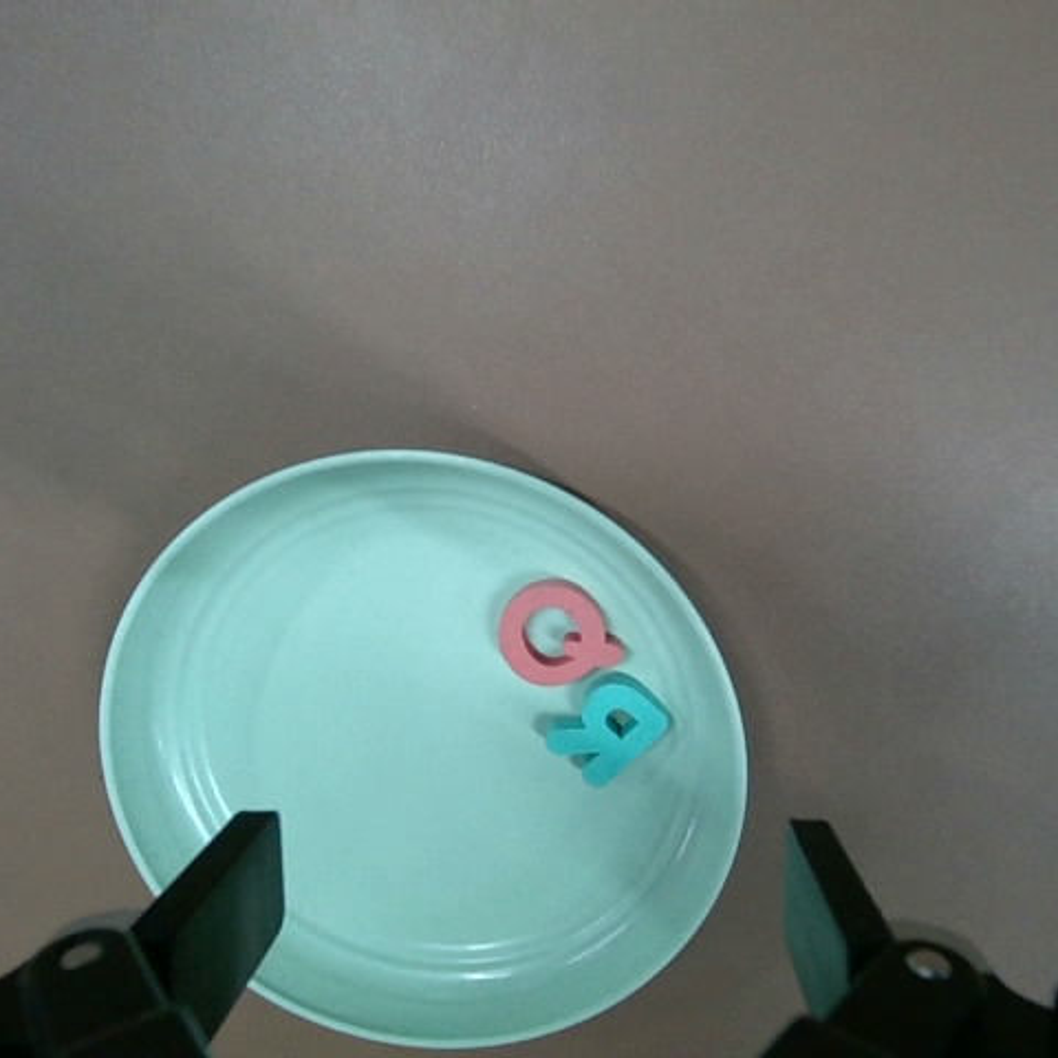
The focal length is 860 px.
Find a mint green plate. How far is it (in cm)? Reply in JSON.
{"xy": [305, 666], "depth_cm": 27.7}
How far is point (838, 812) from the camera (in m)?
0.285
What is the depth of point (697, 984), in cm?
30.4
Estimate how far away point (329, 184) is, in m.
0.244
